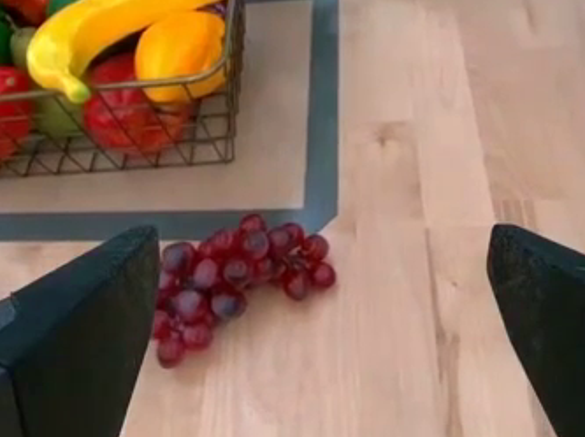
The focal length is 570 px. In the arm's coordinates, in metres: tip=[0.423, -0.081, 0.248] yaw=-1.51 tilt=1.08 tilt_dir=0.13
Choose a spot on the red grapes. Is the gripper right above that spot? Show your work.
Red grapes: at (234, 276)
Going straight down, the gripper lands: below the picture
Gap right in the picture: about -0.058 m
Gap up in the picture: about 0.116 m
Picture right, in the arm's axes = (cos(yaw), sin(yaw)) = (cos(-1.51), sin(-1.51)) = (0.061, -0.998)
Picture up, in the arm's axes = (-sin(yaw), cos(yaw)) = (0.998, 0.061)
Move = gap right * picture right + gap up * picture up = -0.058 * (0.061, -0.998) + 0.116 * (0.998, 0.061) = (0.112, 0.065) m
Goal = tip + move = (0.423, -0.081) + (0.112, 0.065) = (0.535, -0.016) m
Distance to move = sqrt(0.112^2 + 0.065^2) = 0.129 m
Lined up (within 0.02 m)? 0.129 >= 0.02, so no
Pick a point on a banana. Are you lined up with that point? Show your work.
Banana: at (146, 2)
Going straight down, the gripper lands: below the picture
Gap right in the picture: about -0.110 m
Gap up in the picture: about 0.276 m
Picture right, in the arm's axes = (cos(yaw), sin(yaw)) = (cos(-1.51), sin(-1.51)) = (0.061, -0.998)
Picture up, in the arm's axes = (-sin(yaw), cos(yaw)) = (0.998, 0.061)
Move = gap right * picture right + gap up * picture up = -0.110 * (0.061, -0.998) + 0.276 * (0.998, 0.061) = (0.269, 0.127) m
Goal = tip + move = (0.423, -0.081) + (0.269, 0.127) = (0.692, 0.046) m
Distance to move = sqrt(0.269^2 + 0.127^2) = 0.297 m
Lined up (within 0.02 m)? 0.297 >= 0.02, so no
